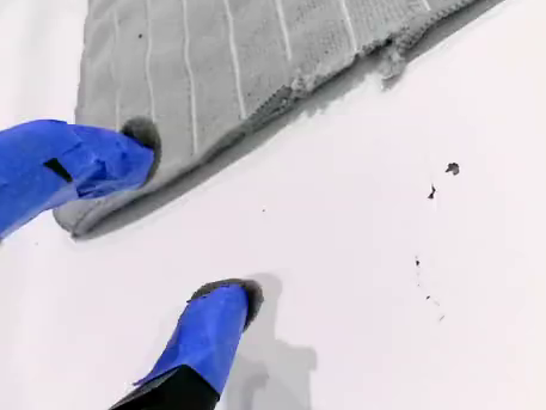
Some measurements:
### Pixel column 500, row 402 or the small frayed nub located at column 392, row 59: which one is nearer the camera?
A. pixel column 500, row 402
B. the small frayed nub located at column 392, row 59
A. pixel column 500, row 402

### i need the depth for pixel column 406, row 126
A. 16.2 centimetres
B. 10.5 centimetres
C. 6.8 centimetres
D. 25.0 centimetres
A. 16.2 centimetres

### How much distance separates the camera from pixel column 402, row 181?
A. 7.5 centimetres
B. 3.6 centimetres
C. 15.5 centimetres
C. 15.5 centimetres

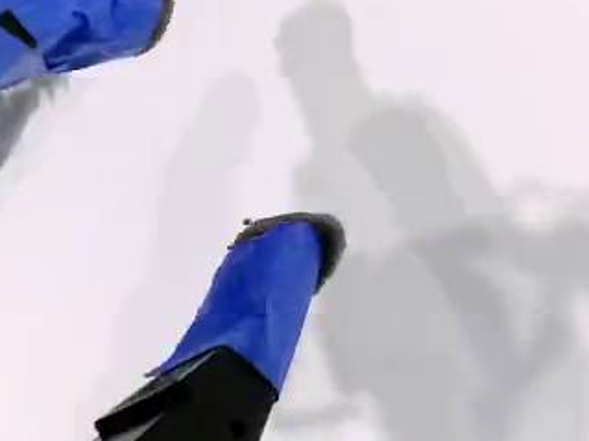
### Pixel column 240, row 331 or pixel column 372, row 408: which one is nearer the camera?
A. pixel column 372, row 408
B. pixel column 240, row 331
B. pixel column 240, row 331

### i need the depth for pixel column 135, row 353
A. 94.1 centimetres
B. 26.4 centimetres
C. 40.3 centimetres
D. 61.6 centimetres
B. 26.4 centimetres

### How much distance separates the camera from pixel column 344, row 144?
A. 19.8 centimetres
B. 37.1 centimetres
A. 19.8 centimetres

